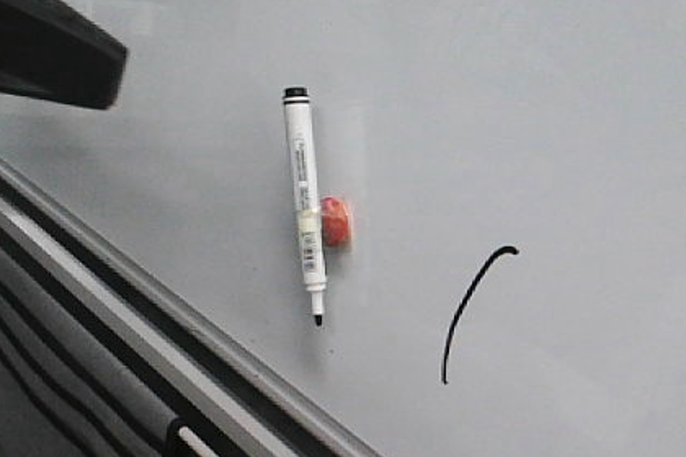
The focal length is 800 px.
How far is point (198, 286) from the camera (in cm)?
58.4
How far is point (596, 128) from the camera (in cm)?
34.3
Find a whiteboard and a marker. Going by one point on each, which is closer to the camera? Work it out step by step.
Whiteboard: pixel (675, 418), depth ~ 33.7 cm
Marker: pixel (296, 102), depth ~ 44.0 cm
Compare the depths: 33.7 < 44.0
Answer: whiteboard
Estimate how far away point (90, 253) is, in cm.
71.4
